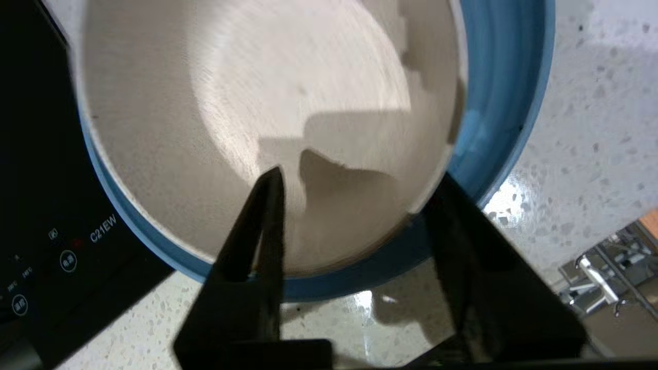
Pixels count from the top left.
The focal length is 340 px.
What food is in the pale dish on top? None, the pale dish is empty.
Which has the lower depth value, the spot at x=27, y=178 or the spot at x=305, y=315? The spot at x=305, y=315.
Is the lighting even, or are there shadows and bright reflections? Uneven, with strong shadows and bright reflections.
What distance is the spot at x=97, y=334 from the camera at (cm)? 20.5 centimeters.
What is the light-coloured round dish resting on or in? It is on top of a blue round dish.
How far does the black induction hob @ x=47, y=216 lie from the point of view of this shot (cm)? 22.2 centimeters.
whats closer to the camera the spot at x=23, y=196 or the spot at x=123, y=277 The spot at x=123, y=277.
